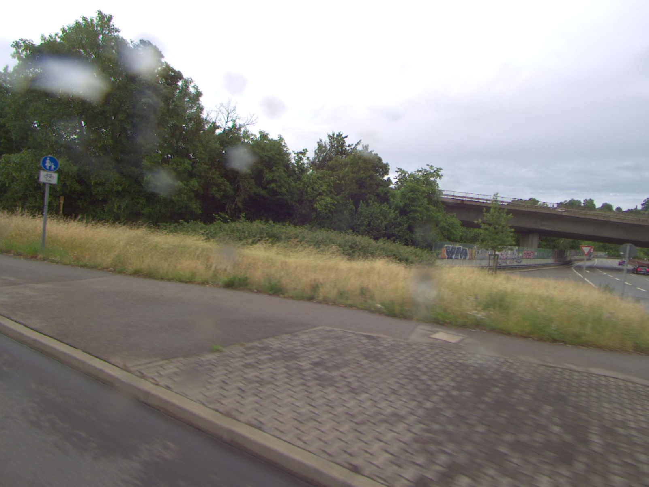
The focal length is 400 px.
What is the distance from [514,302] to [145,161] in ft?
70.0

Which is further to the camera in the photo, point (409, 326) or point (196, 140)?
point (196, 140)

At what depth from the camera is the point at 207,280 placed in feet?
33.8

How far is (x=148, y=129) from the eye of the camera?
24.3 metres

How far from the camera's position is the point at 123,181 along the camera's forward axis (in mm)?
24137

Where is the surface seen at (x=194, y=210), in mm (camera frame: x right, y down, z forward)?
(-7921, -1938, 25135)

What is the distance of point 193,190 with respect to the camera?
2702 centimetres

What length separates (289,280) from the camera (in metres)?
10.4

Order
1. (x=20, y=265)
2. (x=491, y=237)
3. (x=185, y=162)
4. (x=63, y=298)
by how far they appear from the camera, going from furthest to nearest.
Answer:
(x=491, y=237) → (x=185, y=162) → (x=20, y=265) → (x=63, y=298)

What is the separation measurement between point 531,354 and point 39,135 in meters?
25.4

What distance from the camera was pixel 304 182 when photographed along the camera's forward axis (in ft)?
92.9

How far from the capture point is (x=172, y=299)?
7605mm

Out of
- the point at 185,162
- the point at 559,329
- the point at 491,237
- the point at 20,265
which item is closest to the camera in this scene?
the point at 559,329

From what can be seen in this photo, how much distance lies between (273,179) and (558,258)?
213ft

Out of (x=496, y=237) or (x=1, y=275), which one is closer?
(x=1, y=275)

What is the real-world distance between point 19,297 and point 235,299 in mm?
3405

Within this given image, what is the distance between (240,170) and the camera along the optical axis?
2737cm

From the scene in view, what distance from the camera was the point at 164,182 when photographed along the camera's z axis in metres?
24.0

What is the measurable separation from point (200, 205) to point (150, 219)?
3.00m

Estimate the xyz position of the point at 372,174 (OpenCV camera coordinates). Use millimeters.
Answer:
(4193, -5696, 34182)

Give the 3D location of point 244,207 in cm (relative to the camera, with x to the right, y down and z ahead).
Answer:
(-579, -248, 2971)

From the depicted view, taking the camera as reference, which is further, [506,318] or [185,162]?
[185,162]

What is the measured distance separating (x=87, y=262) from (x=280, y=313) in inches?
259
